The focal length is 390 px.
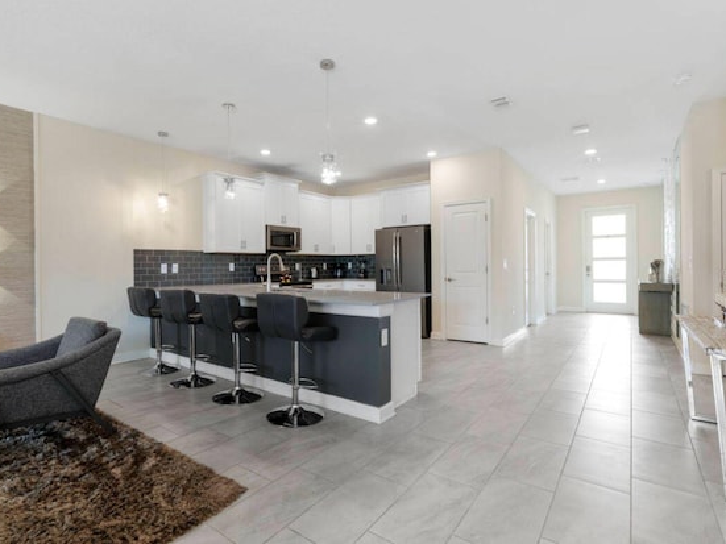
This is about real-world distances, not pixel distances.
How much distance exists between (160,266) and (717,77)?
6.20 meters

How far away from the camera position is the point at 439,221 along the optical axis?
242 inches

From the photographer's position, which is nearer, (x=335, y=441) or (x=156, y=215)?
(x=335, y=441)

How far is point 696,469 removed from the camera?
92.6 inches

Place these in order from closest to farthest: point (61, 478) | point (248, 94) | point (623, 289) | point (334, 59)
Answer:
point (61, 478), point (334, 59), point (248, 94), point (623, 289)

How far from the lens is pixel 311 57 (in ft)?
10.0

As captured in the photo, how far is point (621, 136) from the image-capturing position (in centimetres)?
524

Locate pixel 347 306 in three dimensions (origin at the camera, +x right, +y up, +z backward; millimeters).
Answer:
(-133, -274, -3118)

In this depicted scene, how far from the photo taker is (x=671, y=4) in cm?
259

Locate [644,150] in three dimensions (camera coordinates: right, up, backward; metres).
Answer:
(4.12, 1.78, -5.93)

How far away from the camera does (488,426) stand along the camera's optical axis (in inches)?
116

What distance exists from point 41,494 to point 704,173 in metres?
5.89

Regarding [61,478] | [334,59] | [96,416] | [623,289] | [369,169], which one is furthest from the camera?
[623,289]

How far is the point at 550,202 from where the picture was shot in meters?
9.14

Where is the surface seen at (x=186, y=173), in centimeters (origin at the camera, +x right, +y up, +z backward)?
(-247, 138, -532)

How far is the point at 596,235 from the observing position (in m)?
9.53

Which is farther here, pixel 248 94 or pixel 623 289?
pixel 623 289

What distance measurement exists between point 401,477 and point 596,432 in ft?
5.11

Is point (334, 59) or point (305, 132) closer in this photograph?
point (334, 59)

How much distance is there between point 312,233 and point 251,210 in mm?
1467

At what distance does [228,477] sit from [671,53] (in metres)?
4.42

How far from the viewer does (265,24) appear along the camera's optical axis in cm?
262

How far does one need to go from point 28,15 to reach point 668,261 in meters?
8.77
